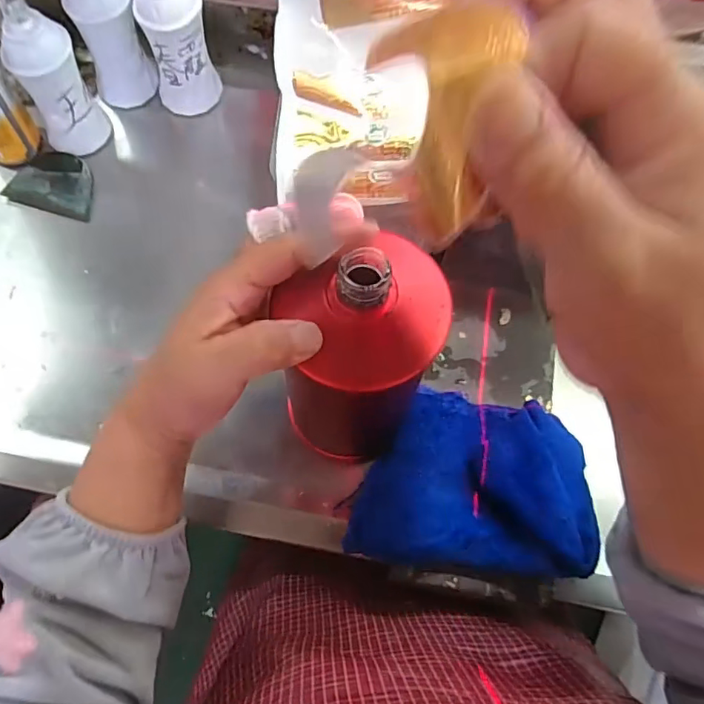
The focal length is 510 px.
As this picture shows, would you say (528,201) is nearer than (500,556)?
Yes

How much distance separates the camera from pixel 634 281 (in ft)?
0.463

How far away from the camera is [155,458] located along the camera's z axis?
0.262 metres

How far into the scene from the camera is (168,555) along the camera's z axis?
0.889 ft

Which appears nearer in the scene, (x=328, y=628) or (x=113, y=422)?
(x=113, y=422)

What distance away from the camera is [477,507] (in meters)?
0.355

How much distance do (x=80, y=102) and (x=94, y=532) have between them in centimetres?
39.9

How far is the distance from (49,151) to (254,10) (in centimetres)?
23.5

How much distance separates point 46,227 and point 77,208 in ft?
0.209

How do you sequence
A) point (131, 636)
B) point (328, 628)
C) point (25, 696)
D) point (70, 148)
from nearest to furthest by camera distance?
point (25, 696) → point (131, 636) → point (328, 628) → point (70, 148)

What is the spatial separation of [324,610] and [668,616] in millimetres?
209

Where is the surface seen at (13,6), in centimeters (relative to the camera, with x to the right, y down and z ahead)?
(-25.8, -25.6, 41.1)

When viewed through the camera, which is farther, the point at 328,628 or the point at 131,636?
the point at 328,628

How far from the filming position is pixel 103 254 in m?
0.555

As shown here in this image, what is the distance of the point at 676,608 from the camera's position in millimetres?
229

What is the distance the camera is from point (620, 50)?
0.464 ft

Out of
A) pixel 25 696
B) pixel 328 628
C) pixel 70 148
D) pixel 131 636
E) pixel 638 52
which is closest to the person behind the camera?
pixel 638 52

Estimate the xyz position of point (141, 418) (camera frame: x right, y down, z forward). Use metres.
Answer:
(-0.112, 0.036, 0.260)

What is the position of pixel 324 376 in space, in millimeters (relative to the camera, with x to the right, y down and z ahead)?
(-15, 15, 256)

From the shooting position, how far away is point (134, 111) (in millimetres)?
533

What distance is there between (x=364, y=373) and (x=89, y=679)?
214mm

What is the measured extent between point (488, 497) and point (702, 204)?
25.3cm

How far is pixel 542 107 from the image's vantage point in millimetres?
144
